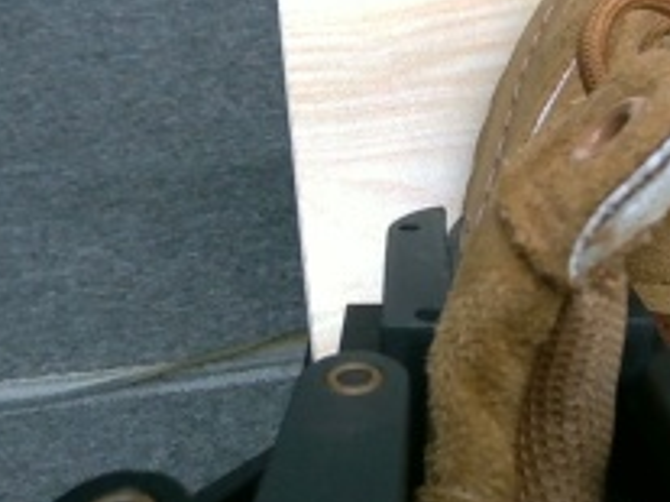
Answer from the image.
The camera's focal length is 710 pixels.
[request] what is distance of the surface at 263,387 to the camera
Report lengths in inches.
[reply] 32.6 in
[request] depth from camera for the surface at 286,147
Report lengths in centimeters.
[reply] 89.7 cm
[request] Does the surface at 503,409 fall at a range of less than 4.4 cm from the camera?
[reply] no
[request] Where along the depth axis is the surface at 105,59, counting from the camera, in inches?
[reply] 37.2 in
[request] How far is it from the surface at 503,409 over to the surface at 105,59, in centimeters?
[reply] 96.8 cm
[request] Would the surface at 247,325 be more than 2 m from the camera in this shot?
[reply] no
